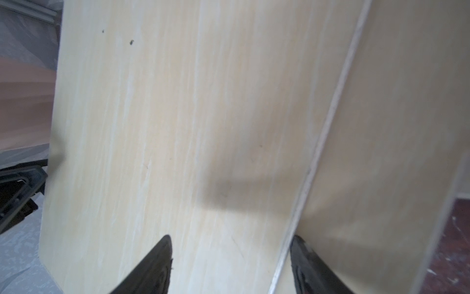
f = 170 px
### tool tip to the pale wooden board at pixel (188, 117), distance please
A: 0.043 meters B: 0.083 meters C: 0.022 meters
B

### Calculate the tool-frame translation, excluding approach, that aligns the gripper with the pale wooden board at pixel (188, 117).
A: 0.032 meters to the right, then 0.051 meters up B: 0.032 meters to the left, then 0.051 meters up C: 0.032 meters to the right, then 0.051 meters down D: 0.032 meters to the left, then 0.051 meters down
B

